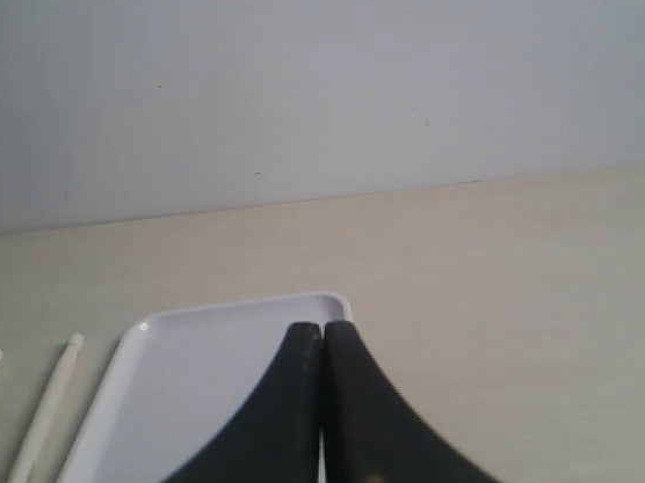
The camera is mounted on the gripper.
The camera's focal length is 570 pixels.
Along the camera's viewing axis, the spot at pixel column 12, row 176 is 70.1 centimetres out.
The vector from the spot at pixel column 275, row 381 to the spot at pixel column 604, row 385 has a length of 35.5 centimetres.
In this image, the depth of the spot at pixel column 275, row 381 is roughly 9.2 centimetres.
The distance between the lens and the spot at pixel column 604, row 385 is 38.3 centimetres.
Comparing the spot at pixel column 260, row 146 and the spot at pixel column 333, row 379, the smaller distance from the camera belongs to the spot at pixel column 333, row 379.
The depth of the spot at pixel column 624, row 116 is 63.8 centimetres.
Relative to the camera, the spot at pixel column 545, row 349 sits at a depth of 41.9 centimetres.
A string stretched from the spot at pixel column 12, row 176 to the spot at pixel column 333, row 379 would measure 72.5 centimetres.
